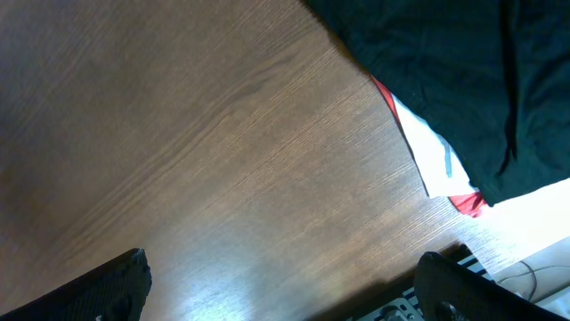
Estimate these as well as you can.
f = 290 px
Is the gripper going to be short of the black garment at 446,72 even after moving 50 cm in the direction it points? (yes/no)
no
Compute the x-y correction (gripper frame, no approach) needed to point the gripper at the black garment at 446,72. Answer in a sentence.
It's 16.6 cm to the right and 3.0 cm up in the gripper's frame.
